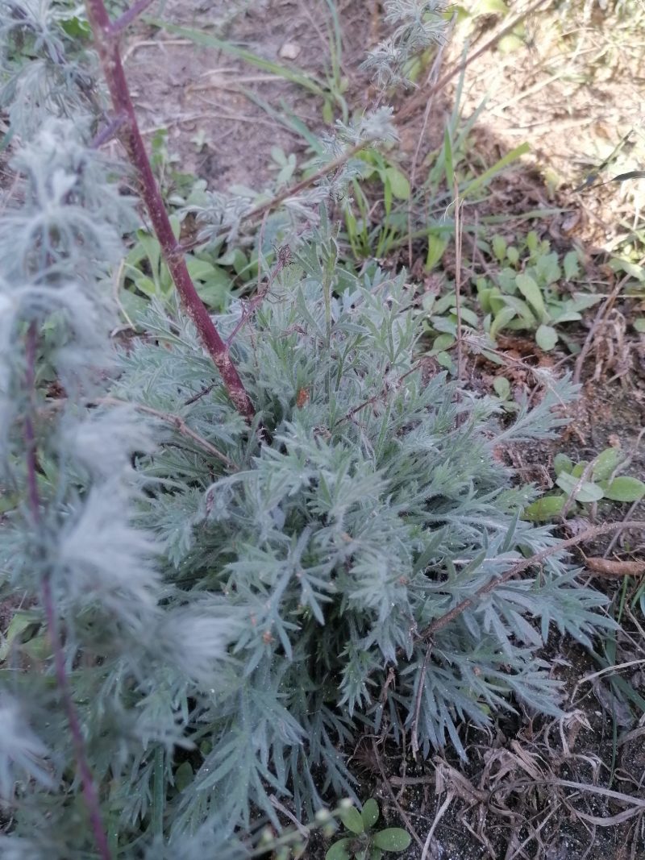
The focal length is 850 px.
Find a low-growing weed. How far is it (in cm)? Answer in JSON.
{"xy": [531, 292], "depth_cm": 75.0}
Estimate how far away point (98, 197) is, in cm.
39.4
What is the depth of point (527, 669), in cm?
55.1
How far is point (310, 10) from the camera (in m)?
0.928
